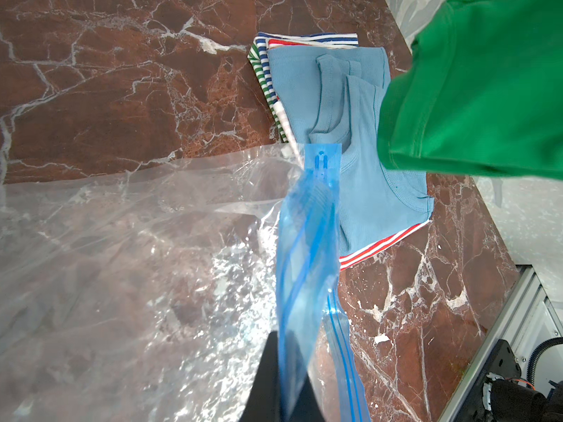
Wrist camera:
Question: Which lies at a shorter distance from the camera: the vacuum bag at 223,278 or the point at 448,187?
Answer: The vacuum bag at 223,278 is closest.

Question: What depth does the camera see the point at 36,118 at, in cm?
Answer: Its depth is about 22.6 cm.

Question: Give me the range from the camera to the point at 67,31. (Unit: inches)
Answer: It's about 9.9 in away.

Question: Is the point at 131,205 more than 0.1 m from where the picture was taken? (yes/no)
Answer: Yes.

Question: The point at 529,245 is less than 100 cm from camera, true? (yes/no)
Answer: Yes.

